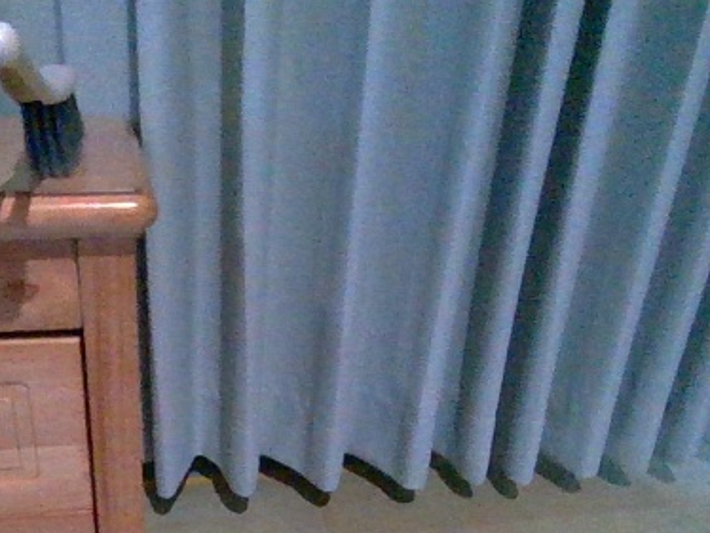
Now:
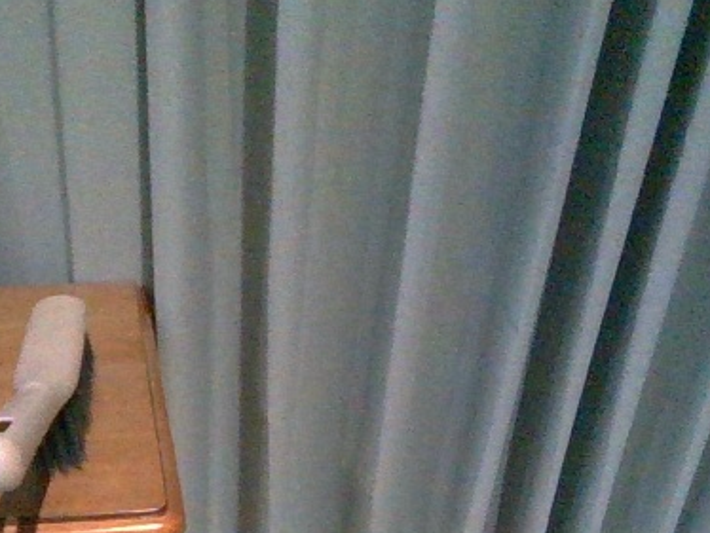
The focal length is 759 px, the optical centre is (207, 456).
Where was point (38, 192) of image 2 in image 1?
hidden
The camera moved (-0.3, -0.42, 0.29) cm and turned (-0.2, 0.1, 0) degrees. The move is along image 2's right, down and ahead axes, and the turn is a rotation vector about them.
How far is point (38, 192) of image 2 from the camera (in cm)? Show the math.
Match in image 1: hidden, so can't triangulate
Depth by eye ≈ 75.2 cm
